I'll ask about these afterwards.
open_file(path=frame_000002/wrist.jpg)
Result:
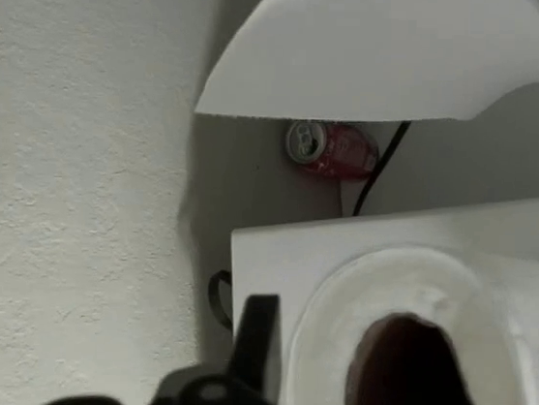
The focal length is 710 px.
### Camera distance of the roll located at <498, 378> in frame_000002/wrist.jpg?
Approximately 18.4 cm.

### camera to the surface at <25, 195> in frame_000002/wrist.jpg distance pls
Approximately 53.2 cm.

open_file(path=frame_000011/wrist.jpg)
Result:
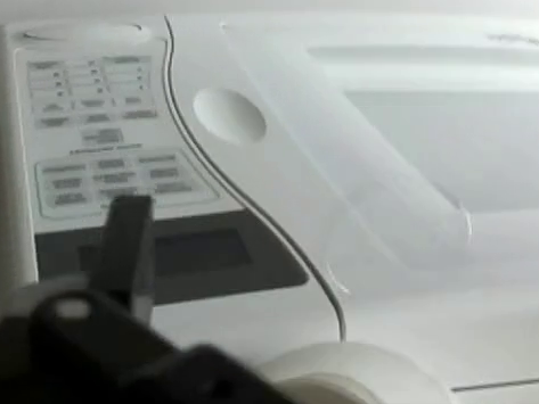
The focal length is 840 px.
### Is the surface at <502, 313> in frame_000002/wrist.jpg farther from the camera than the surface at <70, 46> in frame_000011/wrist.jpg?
No.

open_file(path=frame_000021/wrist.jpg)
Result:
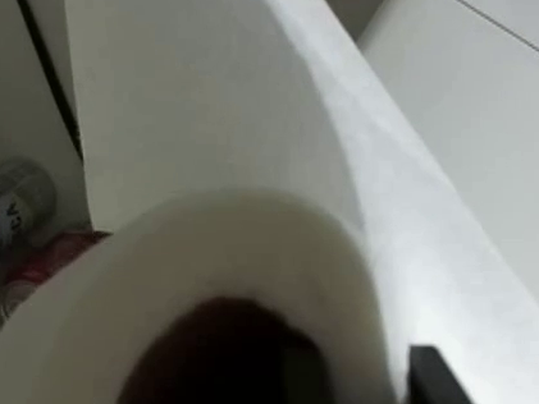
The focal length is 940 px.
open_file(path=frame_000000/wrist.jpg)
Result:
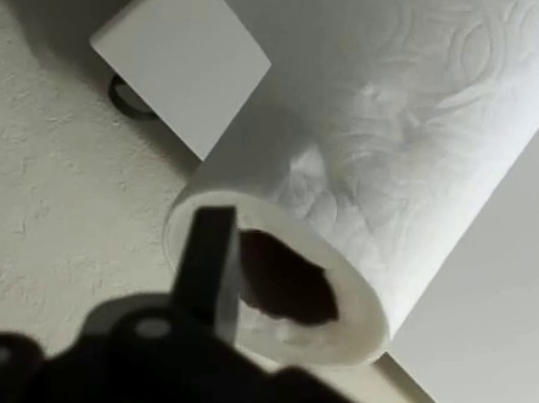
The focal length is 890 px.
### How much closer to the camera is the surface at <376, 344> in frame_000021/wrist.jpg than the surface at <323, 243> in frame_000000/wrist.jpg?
12.8 cm.

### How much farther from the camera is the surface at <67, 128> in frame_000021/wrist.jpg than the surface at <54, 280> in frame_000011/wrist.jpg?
52.7 cm.

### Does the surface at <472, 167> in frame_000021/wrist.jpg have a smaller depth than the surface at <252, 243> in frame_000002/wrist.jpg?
Yes.

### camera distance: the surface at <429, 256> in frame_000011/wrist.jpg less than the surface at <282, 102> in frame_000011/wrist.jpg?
Yes.

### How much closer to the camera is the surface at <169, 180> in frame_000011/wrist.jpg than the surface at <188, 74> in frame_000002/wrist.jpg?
38.2 cm.

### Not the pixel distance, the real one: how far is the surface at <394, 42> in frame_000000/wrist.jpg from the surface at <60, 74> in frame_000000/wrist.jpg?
Approximately 48.3 cm.

